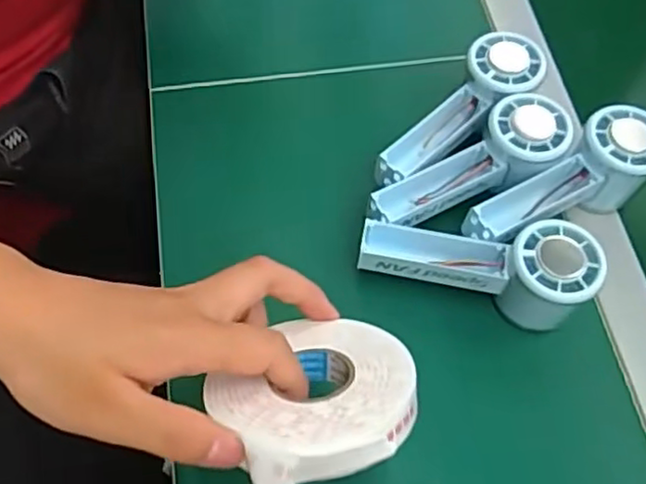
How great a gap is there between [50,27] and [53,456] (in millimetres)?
425

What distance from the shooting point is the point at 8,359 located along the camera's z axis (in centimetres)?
29.2

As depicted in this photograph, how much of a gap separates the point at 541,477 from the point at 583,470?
0.03 meters

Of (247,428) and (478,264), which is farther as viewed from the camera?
(478,264)

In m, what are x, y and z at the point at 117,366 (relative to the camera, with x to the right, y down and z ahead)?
(-0.090, 0.055, 0.290)

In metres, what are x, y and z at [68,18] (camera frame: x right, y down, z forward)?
(-0.266, -0.233, 0.699)

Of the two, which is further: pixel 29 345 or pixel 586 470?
pixel 586 470

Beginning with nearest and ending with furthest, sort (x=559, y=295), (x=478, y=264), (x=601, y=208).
(x=559, y=295)
(x=478, y=264)
(x=601, y=208)

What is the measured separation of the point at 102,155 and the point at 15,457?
1.073 ft

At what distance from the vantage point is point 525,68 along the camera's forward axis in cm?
50.3

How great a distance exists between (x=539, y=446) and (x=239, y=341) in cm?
24.6

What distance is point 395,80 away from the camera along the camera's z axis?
583 mm

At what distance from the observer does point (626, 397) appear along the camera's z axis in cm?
44.1

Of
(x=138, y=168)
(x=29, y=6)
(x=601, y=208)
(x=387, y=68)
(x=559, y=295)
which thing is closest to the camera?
(x=559, y=295)

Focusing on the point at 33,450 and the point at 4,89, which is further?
the point at 4,89

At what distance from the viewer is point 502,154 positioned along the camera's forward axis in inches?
18.77

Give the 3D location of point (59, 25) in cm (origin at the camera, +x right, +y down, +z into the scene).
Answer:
(-27.2, -22.4, 69.1)

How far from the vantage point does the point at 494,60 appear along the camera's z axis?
509 mm

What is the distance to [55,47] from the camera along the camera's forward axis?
69.8 cm

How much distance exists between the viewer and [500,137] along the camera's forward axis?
1.568ft

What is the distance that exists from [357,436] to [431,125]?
0.987 feet

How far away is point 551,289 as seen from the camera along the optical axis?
1.374 ft

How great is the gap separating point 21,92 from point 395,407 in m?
0.56
